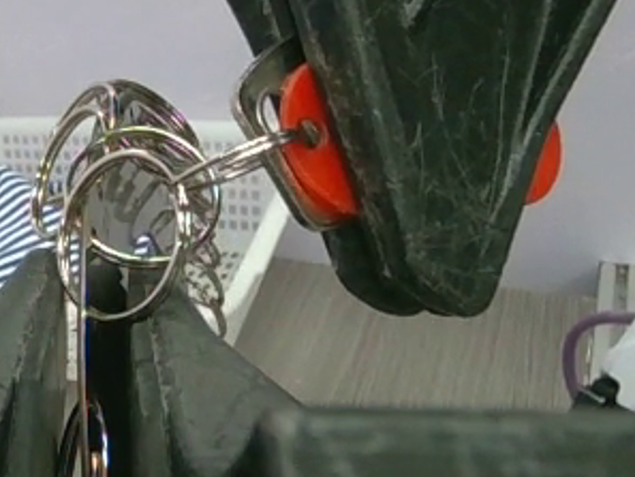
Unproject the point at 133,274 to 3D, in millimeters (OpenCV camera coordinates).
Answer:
(-26, 5, 128)

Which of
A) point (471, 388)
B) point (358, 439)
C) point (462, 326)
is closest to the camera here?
point (358, 439)

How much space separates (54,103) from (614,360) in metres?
0.564

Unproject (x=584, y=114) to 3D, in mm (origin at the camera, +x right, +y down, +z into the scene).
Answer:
(183, -90, 706)

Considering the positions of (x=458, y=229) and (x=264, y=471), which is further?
(x=458, y=229)

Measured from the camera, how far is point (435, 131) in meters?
0.117

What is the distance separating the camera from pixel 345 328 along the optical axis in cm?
71.9

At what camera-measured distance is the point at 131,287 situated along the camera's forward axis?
0.124 m

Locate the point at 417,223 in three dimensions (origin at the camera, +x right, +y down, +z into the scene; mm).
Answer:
(11, -2, 114)

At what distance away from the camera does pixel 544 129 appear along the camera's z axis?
12.6 cm

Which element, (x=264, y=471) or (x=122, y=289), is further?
(x=122, y=289)

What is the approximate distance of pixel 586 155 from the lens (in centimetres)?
72.4

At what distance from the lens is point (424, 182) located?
0.115 metres

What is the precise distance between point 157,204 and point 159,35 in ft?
2.151

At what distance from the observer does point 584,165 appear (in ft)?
2.389

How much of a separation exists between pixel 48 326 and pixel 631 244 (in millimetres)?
693

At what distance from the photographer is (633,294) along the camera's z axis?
734 mm

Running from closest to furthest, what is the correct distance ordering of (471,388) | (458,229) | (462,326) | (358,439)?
(358,439) < (458,229) < (471,388) < (462,326)

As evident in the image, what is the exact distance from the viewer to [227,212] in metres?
0.804

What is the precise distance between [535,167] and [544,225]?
655 mm

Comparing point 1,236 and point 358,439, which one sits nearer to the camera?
point 358,439

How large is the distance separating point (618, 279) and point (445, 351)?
150 mm
